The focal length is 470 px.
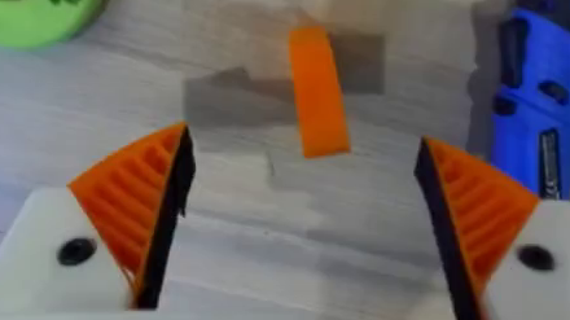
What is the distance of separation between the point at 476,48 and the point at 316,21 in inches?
3.69

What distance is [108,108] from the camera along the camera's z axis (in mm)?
280

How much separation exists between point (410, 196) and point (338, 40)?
0.110 meters

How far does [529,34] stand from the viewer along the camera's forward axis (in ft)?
0.767

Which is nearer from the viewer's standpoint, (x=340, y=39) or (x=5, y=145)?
(x=340, y=39)

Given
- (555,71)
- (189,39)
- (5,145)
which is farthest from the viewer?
(5,145)

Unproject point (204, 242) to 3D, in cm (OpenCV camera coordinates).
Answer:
(-5.3, 5.4, 31.5)

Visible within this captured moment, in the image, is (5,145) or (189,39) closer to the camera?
(189,39)

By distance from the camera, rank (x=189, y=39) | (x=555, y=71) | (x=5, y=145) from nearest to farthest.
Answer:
(x=555, y=71)
(x=189, y=39)
(x=5, y=145)

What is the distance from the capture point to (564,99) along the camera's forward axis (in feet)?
0.784

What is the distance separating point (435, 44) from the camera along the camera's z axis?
26.7cm

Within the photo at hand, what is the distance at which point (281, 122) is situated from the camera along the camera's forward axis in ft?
0.930

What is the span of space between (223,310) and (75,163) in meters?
0.139

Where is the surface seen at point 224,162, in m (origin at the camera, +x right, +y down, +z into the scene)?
(-0.037, 0.001, 0.293)

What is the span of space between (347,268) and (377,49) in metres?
0.148

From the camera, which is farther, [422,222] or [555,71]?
[422,222]

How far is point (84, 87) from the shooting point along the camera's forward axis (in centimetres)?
27.5

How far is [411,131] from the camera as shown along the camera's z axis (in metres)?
0.286

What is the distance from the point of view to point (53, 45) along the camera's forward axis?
0.873 feet

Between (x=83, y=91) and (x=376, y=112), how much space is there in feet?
0.563

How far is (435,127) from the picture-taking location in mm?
285

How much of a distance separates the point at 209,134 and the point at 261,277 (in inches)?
4.22

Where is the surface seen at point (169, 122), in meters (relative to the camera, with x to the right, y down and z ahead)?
(-0.069, -0.023, 0.283)
